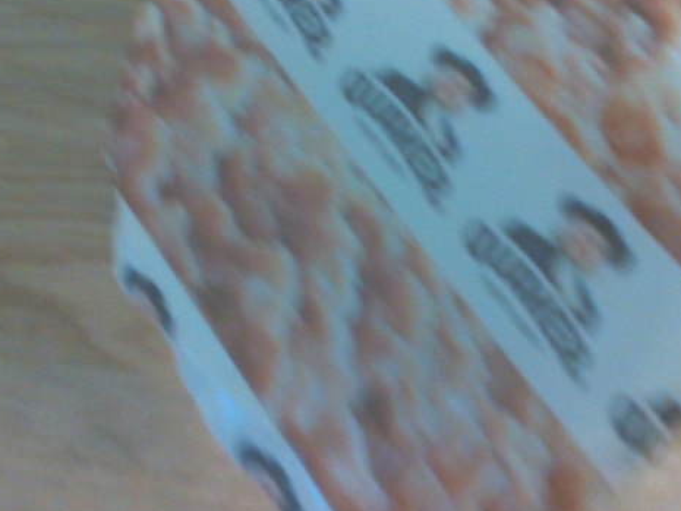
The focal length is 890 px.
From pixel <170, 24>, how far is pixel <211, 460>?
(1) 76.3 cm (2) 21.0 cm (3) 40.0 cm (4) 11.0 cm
4
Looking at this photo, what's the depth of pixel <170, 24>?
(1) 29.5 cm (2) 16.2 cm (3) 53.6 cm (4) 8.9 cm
2
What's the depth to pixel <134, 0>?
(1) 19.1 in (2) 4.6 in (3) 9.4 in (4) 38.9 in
3
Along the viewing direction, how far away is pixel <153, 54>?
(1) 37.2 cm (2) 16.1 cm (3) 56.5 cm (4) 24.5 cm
2
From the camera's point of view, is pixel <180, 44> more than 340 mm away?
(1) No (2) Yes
1
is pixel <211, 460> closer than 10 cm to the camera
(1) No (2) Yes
1
